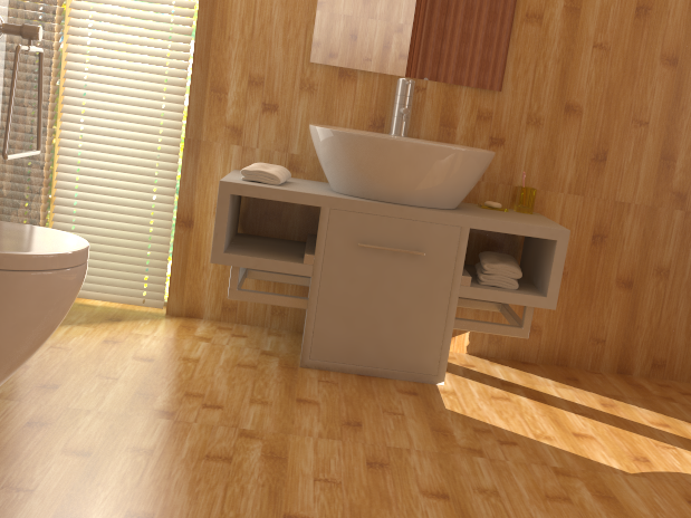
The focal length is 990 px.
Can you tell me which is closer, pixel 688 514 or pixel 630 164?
pixel 688 514

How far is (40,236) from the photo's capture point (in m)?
2.05

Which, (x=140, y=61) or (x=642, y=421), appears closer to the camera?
(x=642, y=421)

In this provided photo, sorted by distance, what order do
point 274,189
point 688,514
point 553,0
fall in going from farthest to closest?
point 553,0, point 274,189, point 688,514

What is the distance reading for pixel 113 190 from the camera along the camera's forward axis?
366cm

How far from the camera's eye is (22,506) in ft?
6.43

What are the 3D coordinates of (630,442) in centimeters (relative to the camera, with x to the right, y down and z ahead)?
(86, 55, 292)

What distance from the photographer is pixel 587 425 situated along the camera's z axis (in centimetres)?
303

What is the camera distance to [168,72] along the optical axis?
12.2 ft

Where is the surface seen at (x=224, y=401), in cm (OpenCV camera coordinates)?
(-34, 40, 279)

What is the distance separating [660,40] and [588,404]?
1.36 meters

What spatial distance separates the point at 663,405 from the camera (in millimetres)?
3397

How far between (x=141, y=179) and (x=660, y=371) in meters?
2.10

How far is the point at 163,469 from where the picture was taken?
2241mm

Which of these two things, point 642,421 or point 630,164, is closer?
point 642,421

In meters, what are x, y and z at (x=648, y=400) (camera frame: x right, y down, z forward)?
(1.07, 0.50, 3.45)

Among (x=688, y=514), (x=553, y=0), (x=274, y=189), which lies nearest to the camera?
(x=688, y=514)

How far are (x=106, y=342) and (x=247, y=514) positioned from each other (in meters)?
1.33

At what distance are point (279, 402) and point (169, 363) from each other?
0.44 metres

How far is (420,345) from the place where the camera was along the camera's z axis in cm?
324

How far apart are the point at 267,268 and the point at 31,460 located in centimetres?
117

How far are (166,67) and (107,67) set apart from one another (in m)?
0.22

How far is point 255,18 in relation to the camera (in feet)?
11.7
